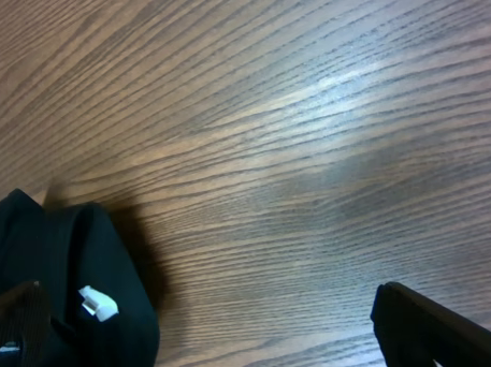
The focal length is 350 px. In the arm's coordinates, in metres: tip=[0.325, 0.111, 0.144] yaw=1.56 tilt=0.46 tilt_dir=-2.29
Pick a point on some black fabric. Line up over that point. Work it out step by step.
Black fabric: at (57, 248)
Spot straight below the gripper: (292, 196)
Gap right in the image ~ -0.165 m
Gap up in the image ~ -0.045 m
Image right, in the arm's axes = (cos(yaw), sin(yaw)) = (cos(1.56), sin(1.56)) = (0.011, 1.000)
Image up, in the arm's axes = (-sin(yaw), cos(yaw)) = (-1.000, 0.011)
Move = gap right * image right + gap up * image up = -0.165 * (0.011, 1.000) + (-0.045) * (-1.000, 0.011) = (0.043, -0.165) m
Target = tip + move = (0.325, 0.111) + (0.043, -0.165) = (0.368, -0.054) m
Distance to move = sqrt(0.043**2 + (-0.165)**2) = 0.171 m
Lined up before the move (within 0.02 m)? 0.171 >= 0.02, so no
